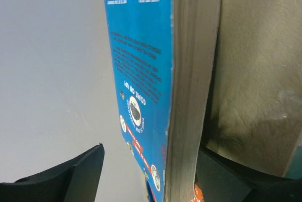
Q1. What forward advance puts the fingertips level with the blue book at (142, 84)?
A1. 0.6 inches.

Q2. pointing line of jaws within 1 inch of the blue book at (142, 84)
A2. No.

